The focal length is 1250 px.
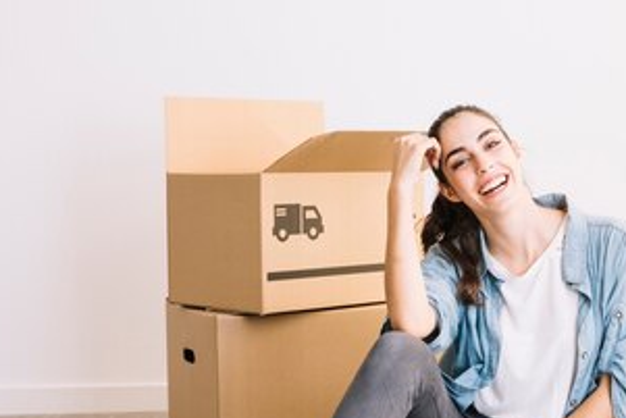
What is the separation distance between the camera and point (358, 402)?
191 centimetres

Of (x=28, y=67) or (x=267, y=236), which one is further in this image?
(x=28, y=67)

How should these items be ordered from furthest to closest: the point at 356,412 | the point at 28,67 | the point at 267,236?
the point at 28,67 > the point at 267,236 > the point at 356,412

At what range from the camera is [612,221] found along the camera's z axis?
2.18 m

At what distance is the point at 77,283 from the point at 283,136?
2.79 ft

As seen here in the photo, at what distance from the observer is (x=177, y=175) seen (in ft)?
9.59

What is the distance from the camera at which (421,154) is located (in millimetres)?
2135

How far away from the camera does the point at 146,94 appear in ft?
11.9

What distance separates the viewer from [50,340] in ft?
11.9

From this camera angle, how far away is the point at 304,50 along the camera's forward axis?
3.62m

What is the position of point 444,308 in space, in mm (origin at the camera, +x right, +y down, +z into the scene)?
(226, 172, 2148)

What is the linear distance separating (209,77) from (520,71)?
908mm

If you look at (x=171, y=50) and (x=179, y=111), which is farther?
(x=171, y=50)

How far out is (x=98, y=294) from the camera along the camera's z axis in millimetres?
3640

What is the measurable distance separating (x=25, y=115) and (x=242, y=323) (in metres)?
1.25

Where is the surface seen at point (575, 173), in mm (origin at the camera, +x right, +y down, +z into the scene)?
(777, -105, 3697)

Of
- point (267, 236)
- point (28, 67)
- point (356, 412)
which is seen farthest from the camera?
point (28, 67)

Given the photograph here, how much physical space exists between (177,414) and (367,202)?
26.2 inches

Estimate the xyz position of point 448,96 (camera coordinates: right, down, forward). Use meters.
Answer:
(0.39, -0.33, 3.66)

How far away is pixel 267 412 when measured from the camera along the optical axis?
8.88 feet

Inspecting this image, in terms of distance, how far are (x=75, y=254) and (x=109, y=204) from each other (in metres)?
0.17

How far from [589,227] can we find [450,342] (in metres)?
0.32

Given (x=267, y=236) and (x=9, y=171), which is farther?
(x=9, y=171)
